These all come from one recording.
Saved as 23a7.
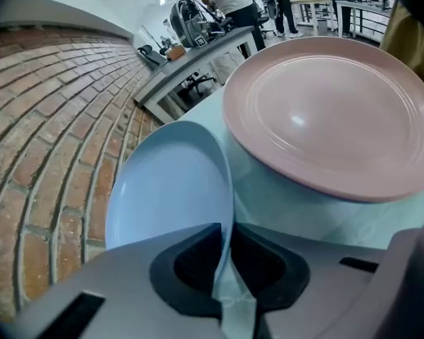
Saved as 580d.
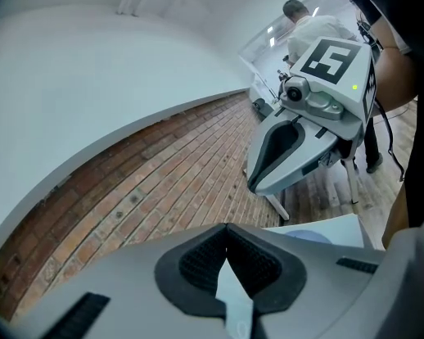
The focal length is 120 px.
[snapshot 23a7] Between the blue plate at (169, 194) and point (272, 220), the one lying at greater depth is the blue plate at (169, 194).
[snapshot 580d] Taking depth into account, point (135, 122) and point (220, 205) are sixty-two centimetres apart.
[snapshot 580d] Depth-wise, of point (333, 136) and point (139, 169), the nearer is point (333, 136).
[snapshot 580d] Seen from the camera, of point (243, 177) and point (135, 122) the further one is point (243, 177).
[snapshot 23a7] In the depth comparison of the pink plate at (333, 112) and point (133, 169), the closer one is the pink plate at (333, 112).
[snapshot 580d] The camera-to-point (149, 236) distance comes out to forty-six centimetres.
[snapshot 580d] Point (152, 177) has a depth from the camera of fifty-six centimetres.
